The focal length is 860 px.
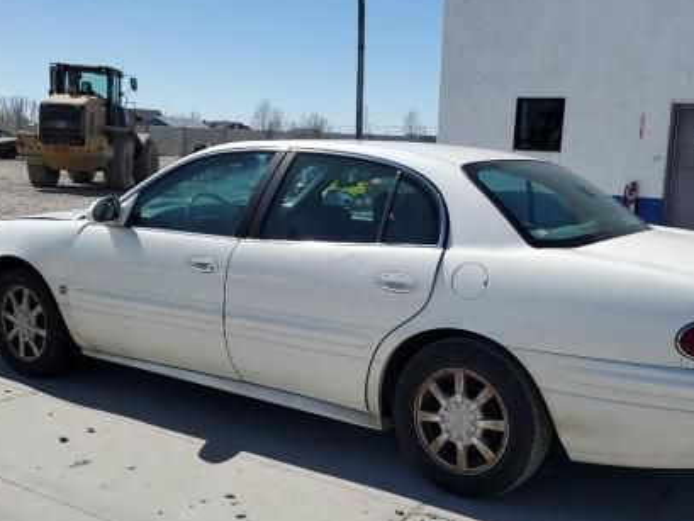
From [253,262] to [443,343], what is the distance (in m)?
1.09

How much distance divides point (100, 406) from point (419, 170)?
228 cm

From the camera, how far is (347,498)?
371 centimetres

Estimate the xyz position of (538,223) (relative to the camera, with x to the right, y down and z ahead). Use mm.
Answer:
(844, -165, 3758)

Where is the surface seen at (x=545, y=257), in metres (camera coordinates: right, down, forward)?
(0.80, -0.01, 3.45)

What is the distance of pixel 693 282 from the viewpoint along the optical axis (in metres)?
3.19

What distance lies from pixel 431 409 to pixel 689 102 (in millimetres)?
9525

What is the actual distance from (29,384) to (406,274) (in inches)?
106

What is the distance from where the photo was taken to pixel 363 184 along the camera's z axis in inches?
161

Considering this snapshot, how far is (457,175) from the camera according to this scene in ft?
12.7

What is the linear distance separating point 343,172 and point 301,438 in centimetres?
137

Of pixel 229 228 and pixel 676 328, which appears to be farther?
pixel 229 228

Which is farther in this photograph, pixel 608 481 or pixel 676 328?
pixel 608 481

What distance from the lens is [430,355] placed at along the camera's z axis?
3640 millimetres

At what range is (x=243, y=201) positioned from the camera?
4.41 m

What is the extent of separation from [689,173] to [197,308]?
9516 millimetres

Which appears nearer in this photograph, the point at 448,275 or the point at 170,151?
the point at 448,275

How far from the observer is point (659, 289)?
3.18 m

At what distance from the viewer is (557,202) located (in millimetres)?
4040

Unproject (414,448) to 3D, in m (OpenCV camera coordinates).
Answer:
(0.30, 0.83, 3.76)

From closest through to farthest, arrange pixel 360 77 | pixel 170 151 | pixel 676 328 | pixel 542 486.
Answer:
pixel 676 328
pixel 542 486
pixel 360 77
pixel 170 151

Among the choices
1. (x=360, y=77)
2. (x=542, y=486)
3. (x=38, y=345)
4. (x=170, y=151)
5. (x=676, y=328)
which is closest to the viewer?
(x=676, y=328)

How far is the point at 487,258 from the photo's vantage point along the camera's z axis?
140 inches
